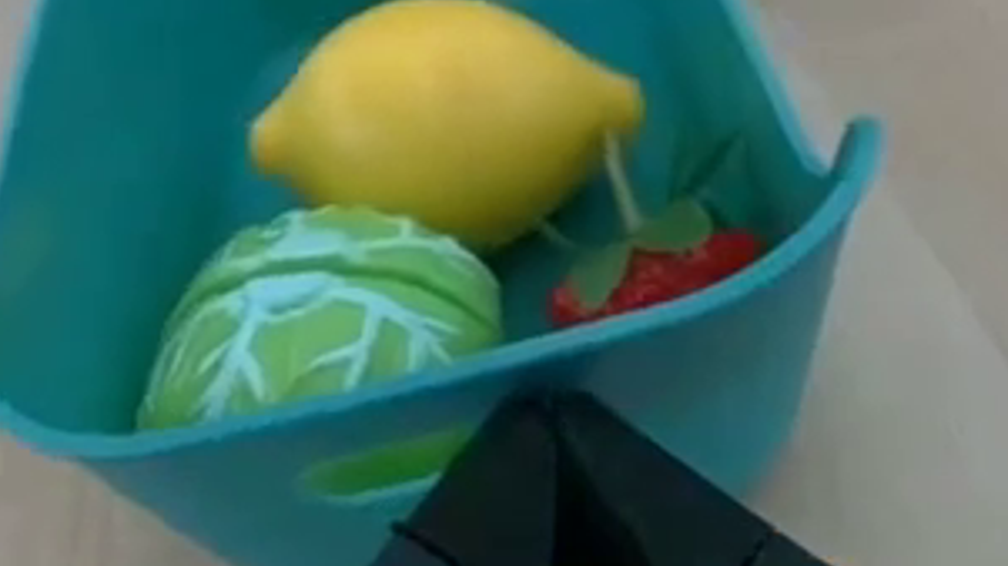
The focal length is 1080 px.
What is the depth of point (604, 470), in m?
0.085
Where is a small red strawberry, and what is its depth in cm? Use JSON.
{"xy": [674, 252], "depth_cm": 15.2}
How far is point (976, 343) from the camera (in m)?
0.151
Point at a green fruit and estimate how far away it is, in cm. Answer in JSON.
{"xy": [339, 299], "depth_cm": 14.6}
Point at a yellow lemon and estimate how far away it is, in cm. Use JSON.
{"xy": [443, 115], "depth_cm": 16.8}
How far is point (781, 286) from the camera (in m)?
0.108
